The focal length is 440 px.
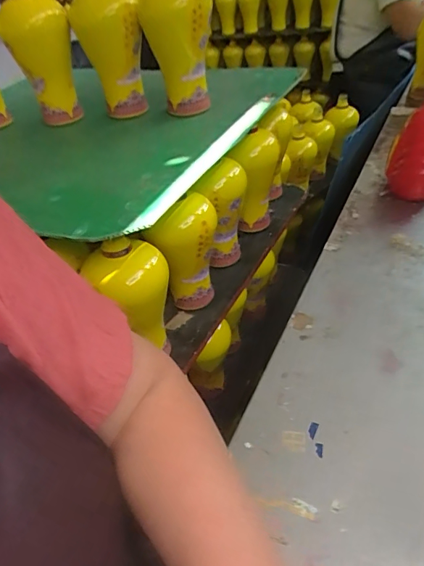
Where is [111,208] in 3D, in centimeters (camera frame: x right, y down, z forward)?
(-11.4, -8.2, 50.9)

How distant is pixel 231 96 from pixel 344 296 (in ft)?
1.20

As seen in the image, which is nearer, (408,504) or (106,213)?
(408,504)

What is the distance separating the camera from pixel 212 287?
710 millimetres

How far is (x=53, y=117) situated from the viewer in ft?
2.38

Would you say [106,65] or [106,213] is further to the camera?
[106,65]

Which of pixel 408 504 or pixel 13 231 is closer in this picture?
pixel 13 231

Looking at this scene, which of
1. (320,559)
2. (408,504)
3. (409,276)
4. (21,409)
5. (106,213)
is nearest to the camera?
(21,409)

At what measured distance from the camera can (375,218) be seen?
729mm

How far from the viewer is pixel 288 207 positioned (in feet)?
2.96

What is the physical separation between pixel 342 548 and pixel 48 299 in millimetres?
300

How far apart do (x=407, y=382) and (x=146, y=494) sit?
12.97 inches

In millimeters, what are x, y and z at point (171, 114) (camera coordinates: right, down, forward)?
(-63, -253, 704)

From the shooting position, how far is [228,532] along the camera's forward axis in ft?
0.78

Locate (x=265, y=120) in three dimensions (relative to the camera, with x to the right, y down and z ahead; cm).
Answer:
(8.4, -25.4, 73.6)

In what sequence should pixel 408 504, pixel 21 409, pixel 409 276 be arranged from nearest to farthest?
pixel 21 409
pixel 408 504
pixel 409 276

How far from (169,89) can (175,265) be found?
10.38 inches

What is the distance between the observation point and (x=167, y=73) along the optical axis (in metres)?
0.67

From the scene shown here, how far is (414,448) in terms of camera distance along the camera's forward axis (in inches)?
16.04

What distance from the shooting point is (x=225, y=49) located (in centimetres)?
181.3

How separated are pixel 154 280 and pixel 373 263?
0.32 meters

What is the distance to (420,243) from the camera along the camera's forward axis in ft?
2.19

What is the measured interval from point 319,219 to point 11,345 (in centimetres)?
137.6
